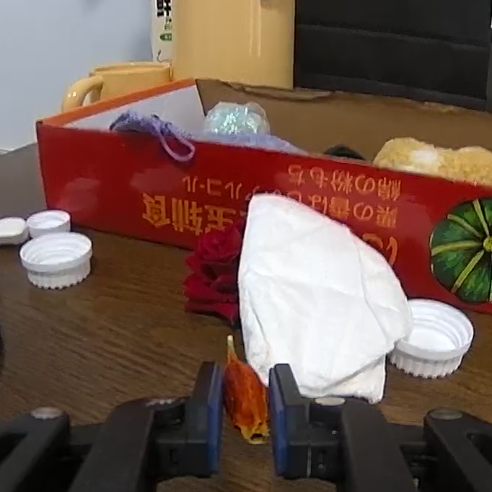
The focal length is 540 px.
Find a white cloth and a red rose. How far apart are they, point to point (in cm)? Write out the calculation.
White cloth: pixel (316, 299), depth ≈ 21.7 cm
Red rose: pixel (215, 270), depth ≈ 26.2 cm
Offset across the image ≈ 4.5 cm
Depth offset = 26.2 − 21.7 = 4.5 cm
Distance = √(offset across the image² + depth offset²) = √(4.5² + 4.5²) = 6.4 cm
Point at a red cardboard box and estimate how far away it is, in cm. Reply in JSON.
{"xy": [316, 202], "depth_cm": 27.8}
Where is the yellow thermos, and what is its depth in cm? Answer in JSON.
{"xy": [236, 3], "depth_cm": 51.8}
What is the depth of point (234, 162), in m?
0.29
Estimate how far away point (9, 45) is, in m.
1.02
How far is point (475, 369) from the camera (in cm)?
22.6
